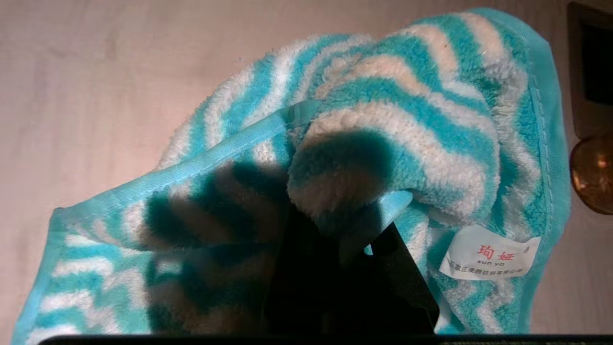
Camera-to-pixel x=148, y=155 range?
15.5 centimetres.
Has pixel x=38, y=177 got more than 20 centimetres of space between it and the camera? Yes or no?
No.
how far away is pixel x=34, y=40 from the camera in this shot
14.5 centimetres.
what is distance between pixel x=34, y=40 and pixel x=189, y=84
7.1 centimetres.
